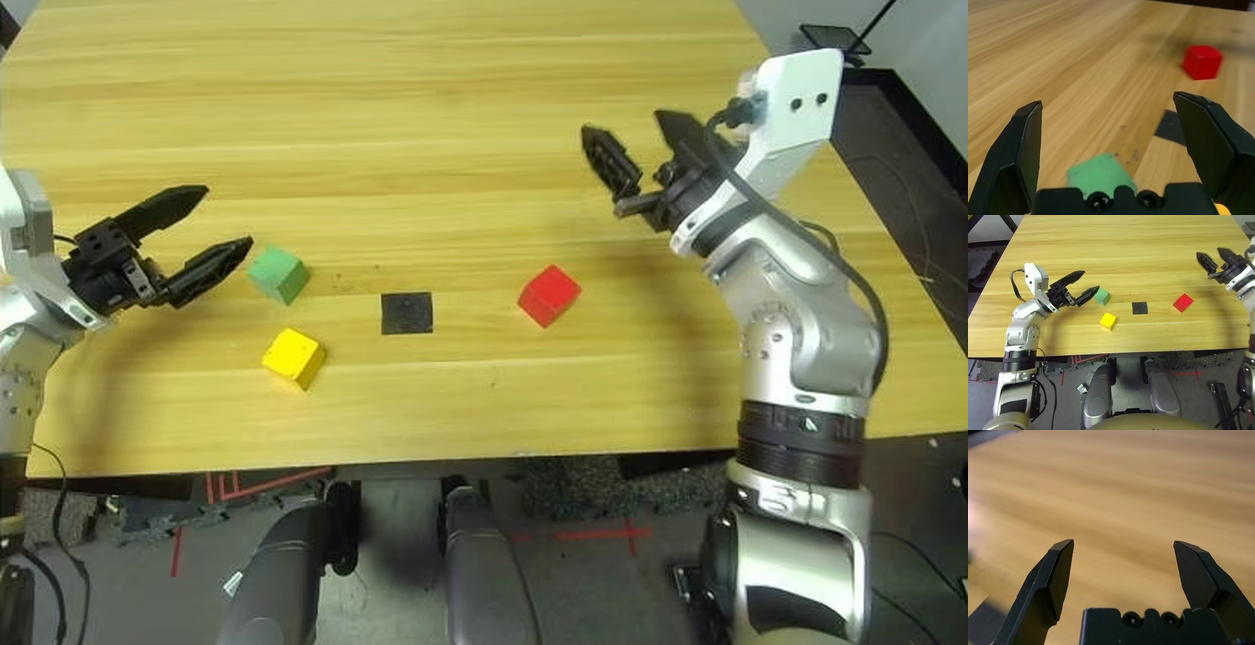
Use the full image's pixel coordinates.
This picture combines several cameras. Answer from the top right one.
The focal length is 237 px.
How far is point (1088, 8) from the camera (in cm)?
66.6
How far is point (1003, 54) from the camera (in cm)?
41.4
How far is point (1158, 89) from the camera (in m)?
0.334
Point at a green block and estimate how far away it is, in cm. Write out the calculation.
Location: (1100, 175)
Endpoints: (1067, 185), (1126, 171)
Size in the image = √((1126 - 1067)² + (185 - 171)²) = 61 px
True size ≈ 5.5 cm
Depth = focal length × true size / size in the image = 237 × 5.5 / 61 = 21.4 cm
